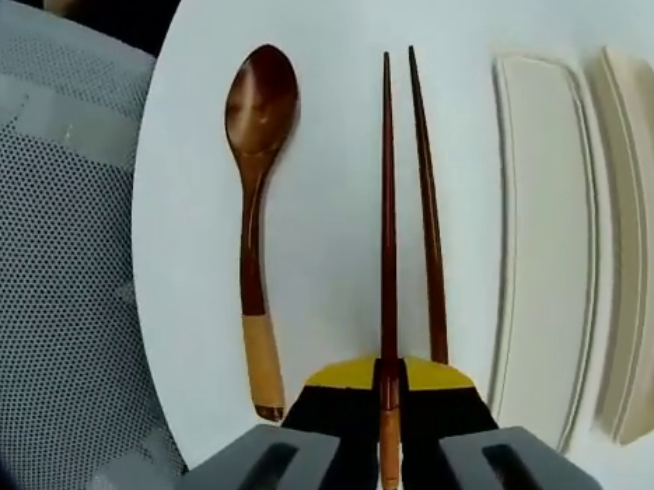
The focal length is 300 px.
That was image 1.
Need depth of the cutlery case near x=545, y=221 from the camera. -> 10.8 cm.
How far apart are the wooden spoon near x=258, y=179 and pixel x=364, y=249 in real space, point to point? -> 5.7 cm.
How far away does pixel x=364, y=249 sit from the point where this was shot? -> 12.5 cm.
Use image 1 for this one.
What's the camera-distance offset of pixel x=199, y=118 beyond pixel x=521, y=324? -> 4.0 cm.
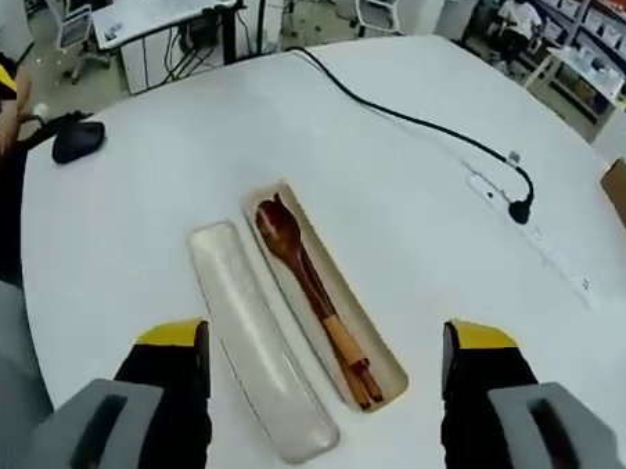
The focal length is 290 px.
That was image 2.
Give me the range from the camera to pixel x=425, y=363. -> 23.7 cm.
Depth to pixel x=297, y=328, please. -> 24.5 cm.
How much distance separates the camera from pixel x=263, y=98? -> 41.8 cm.
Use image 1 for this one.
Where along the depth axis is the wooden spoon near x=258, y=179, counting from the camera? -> 13.0 cm.
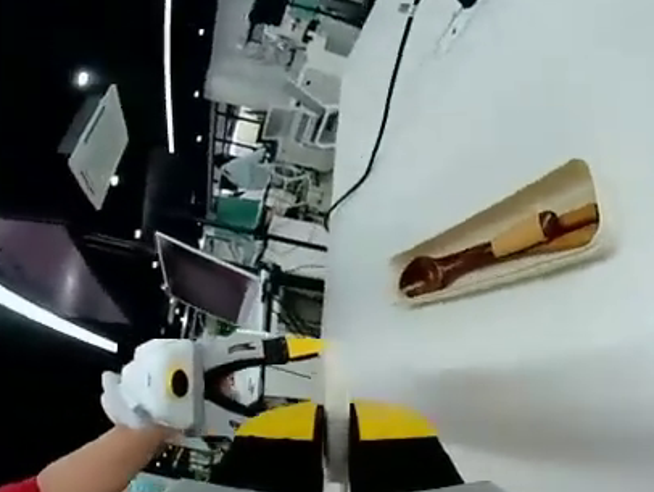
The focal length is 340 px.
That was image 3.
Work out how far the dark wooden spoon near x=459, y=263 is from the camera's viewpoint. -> 24.8 cm.
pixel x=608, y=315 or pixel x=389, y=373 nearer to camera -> Pixel x=608, y=315.
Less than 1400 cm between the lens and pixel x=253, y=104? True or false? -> True.
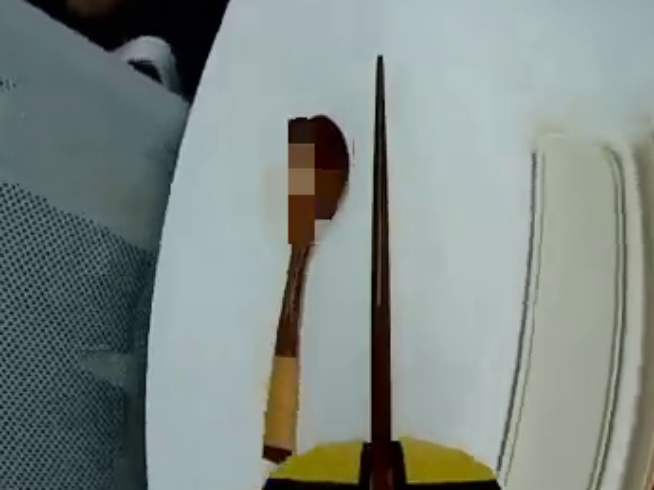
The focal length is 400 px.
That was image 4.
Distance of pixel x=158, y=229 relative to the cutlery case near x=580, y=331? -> 26.5 cm.
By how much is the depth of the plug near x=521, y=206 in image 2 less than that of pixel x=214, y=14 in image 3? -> 466.7 cm.
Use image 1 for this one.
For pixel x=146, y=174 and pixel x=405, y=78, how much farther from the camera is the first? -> 2.9 cm.
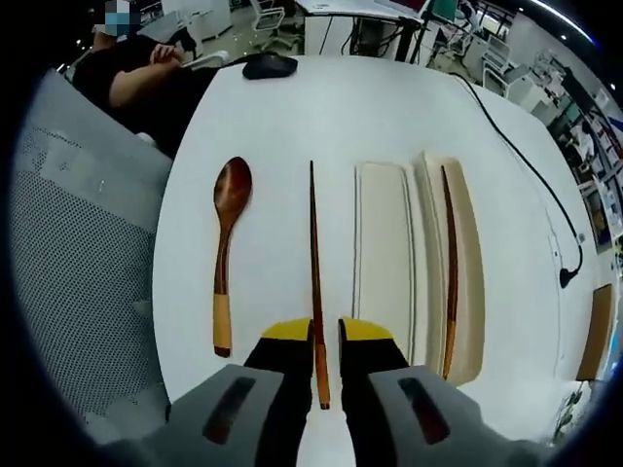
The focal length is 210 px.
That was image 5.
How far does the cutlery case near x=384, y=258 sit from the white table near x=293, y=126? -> 18.0 cm.
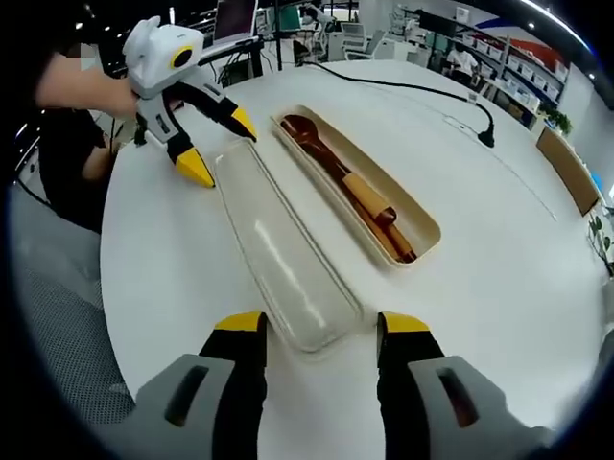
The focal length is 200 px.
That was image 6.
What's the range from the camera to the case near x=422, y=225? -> 13.5 cm.
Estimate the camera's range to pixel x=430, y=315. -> 11.7 cm.
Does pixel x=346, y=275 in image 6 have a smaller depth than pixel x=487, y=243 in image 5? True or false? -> True.
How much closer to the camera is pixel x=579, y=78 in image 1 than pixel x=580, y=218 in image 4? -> 7.4 cm.
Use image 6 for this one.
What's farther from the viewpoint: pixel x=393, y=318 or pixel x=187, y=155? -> Pixel x=187, y=155.
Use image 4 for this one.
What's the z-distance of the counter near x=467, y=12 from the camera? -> 24.7 cm.
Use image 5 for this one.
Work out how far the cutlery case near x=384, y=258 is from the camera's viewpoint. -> 16.9 cm.
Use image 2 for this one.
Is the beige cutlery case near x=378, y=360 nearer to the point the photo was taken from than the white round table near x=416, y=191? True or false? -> True.
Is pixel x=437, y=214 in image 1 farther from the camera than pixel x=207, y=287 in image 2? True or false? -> False.
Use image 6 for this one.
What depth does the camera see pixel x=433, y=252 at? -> 14.4 cm.
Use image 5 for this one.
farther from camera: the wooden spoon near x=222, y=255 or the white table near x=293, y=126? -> The white table.
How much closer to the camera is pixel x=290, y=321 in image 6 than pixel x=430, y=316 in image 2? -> 14.2 cm.
